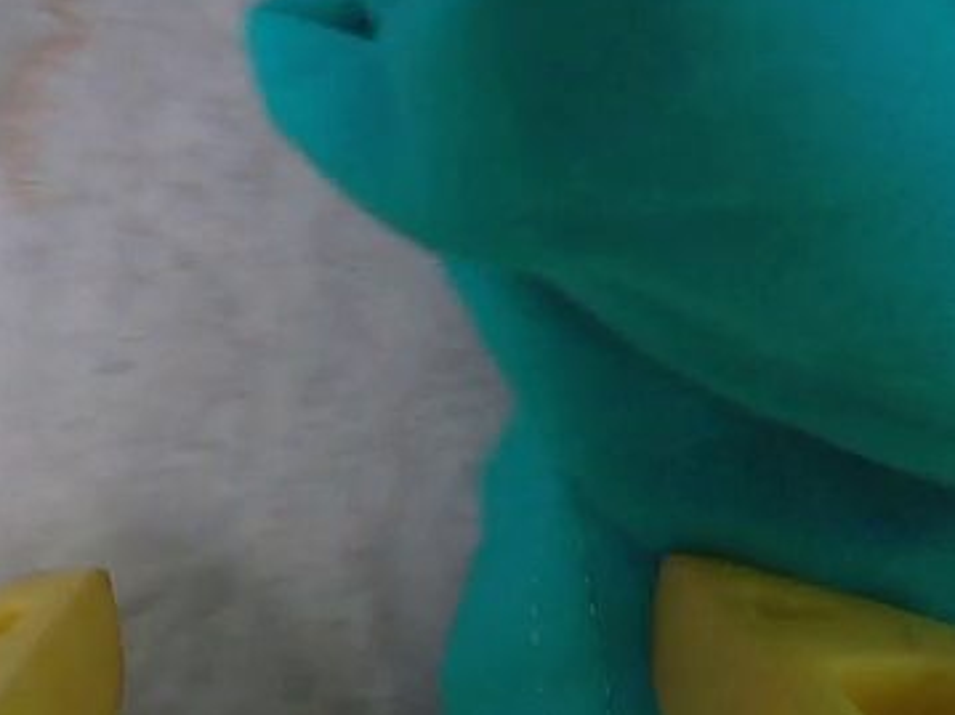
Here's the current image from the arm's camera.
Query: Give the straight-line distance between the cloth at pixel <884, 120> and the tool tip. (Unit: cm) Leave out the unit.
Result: 5.9
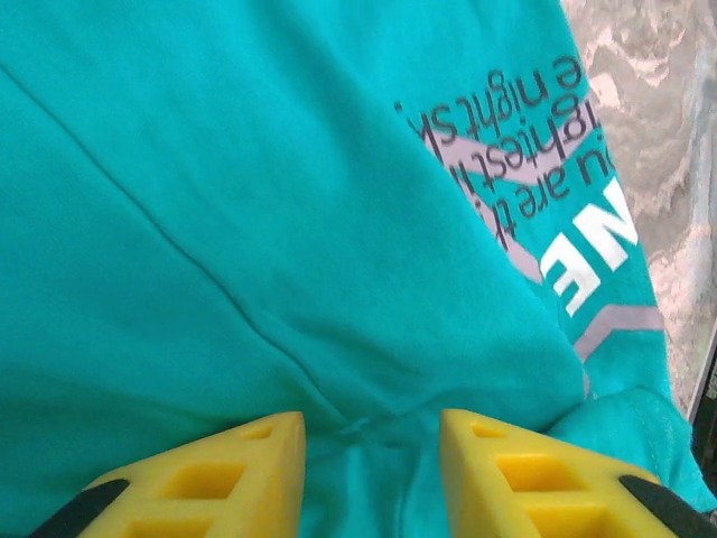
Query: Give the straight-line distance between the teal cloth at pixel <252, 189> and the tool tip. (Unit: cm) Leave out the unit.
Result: 5.6
